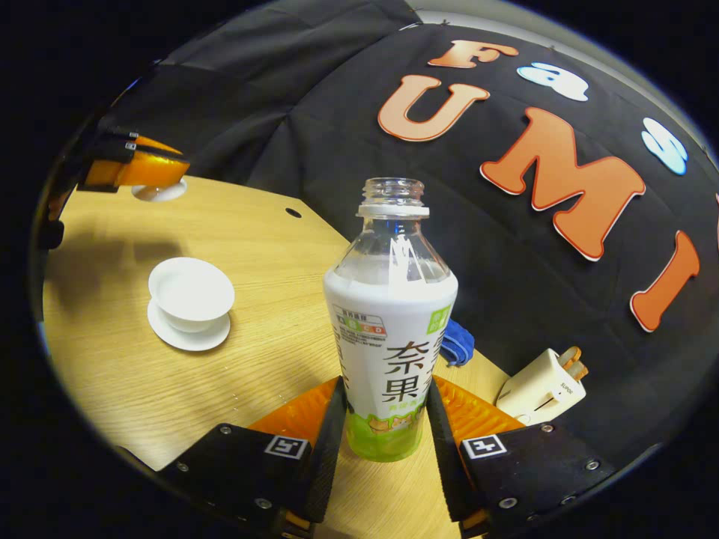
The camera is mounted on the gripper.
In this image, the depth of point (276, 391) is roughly 8.4 inches.
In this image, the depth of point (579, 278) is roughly 13.5 inches.
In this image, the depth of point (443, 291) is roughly 3.1 inches.
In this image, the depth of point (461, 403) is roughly 3.7 inches.
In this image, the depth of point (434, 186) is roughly 20.6 inches.
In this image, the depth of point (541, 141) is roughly 13.8 inches.
